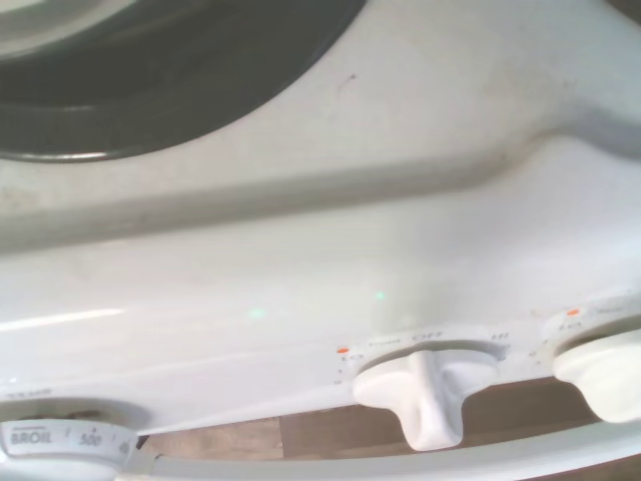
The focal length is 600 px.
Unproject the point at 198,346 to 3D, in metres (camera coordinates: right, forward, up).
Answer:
(-0.036, 0.166, -0.028)

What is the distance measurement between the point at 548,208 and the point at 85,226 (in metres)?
0.120

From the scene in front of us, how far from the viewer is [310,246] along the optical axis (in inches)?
6.00

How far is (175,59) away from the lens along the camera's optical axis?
159 mm

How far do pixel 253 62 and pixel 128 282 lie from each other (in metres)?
0.066

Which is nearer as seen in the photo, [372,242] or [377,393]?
[372,242]

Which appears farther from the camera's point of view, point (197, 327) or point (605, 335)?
point (605, 335)

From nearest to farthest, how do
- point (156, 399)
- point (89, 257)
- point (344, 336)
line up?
1. point (89, 257)
2. point (344, 336)
3. point (156, 399)

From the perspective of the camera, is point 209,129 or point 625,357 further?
point 625,357

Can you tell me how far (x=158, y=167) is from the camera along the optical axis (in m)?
0.161

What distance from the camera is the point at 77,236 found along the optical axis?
0.155m

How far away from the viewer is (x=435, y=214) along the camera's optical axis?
6.03 inches

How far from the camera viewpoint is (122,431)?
201 millimetres

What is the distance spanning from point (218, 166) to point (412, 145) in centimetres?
5.2

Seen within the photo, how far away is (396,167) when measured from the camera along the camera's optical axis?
0.162 meters

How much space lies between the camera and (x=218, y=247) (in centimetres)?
15.2

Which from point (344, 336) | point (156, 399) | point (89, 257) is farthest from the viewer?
point (156, 399)

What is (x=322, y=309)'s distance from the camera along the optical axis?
0.523 feet

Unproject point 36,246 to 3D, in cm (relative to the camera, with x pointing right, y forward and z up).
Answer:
(-7.4, 15.4, -0.1)

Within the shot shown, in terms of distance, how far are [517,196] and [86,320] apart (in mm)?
113

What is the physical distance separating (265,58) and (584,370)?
0.146 m

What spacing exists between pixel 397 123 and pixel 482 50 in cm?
3.0

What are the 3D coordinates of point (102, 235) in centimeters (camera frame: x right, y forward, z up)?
(-5.8, 15.4, 0.2)
